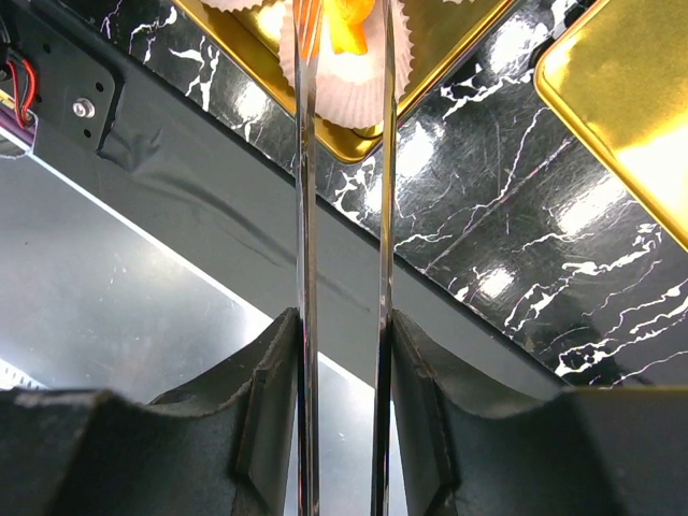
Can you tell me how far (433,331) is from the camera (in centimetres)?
33.7

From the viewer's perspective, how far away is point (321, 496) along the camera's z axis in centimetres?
51.0

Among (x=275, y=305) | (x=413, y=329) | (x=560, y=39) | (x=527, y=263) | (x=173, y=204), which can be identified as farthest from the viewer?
(x=275, y=305)

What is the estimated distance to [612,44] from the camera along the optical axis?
0.211 metres

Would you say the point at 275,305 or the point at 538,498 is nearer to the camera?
the point at 538,498

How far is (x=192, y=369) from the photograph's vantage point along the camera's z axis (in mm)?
440

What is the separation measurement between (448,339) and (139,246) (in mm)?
274

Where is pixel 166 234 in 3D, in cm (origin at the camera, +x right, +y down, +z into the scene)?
(-15.1, -2.3, 34.8)

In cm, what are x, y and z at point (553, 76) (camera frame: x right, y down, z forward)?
(11.0, -10.0, 22.3)

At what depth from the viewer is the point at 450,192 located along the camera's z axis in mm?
275

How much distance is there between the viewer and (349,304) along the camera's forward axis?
341 millimetres

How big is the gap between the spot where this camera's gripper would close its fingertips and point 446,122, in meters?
0.158

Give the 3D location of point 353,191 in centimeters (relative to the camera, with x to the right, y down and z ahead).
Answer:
(0.3, -4.9, 29.1)

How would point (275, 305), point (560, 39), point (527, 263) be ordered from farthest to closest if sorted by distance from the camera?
point (275, 305) > point (527, 263) > point (560, 39)

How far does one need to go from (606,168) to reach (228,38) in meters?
0.225

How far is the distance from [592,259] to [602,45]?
130 millimetres

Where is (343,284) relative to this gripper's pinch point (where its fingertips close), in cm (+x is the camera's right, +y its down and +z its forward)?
(-0.2, -0.2, 18.3)

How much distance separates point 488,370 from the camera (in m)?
0.344

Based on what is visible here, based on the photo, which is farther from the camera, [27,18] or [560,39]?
[27,18]

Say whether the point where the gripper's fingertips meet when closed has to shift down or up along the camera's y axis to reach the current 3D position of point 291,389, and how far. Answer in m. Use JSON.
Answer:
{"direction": "down", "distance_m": 0.018}

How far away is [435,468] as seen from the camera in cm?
7.1

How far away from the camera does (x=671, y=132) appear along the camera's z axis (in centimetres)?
22.5

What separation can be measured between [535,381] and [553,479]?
337mm

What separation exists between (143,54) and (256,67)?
104 mm

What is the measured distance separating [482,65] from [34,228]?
40.2 cm

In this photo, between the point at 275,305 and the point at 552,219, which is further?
the point at 275,305

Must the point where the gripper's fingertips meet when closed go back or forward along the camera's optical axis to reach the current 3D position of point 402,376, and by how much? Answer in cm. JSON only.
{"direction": "back", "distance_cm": 3.8}
